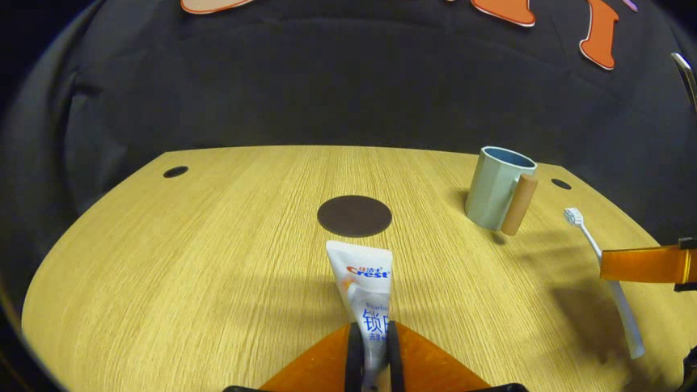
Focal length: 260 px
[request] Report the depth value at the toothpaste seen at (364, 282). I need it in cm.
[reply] Approximately 13.2 centimetres.
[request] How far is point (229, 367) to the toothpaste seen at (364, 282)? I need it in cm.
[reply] Approximately 14.1 centimetres.
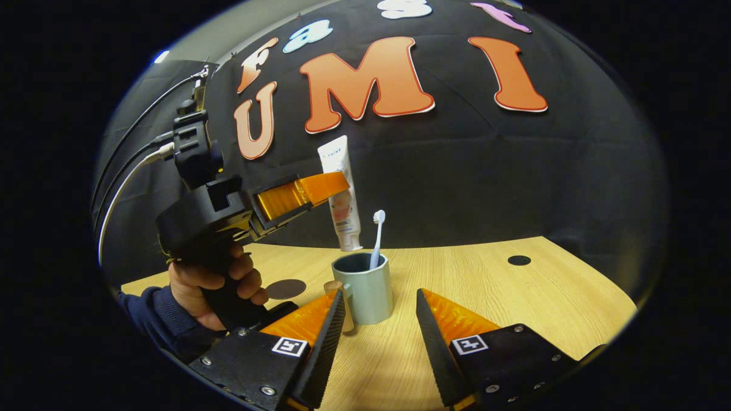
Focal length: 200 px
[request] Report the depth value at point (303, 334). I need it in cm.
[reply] Approximately 7.9 centimetres.
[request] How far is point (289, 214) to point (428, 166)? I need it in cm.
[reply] Approximately 36.1 centimetres.
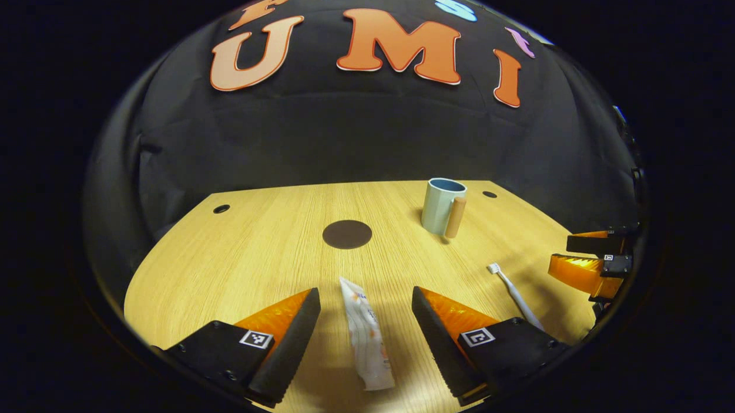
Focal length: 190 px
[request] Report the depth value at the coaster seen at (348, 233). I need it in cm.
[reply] Approximately 35.8 centimetres.
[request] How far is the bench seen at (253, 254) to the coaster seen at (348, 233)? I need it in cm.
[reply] Approximately 18.7 centimetres.
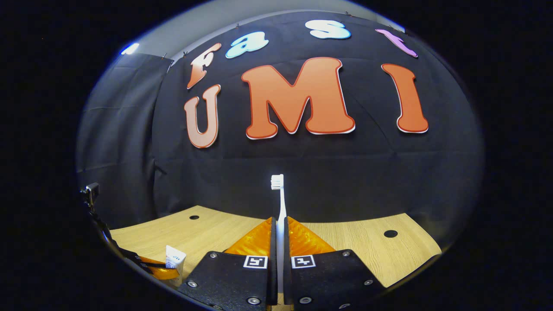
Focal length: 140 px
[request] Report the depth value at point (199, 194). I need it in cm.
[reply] Approximately 62.6 centimetres.
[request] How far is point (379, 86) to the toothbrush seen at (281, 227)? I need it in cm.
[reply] Approximately 49.0 centimetres.
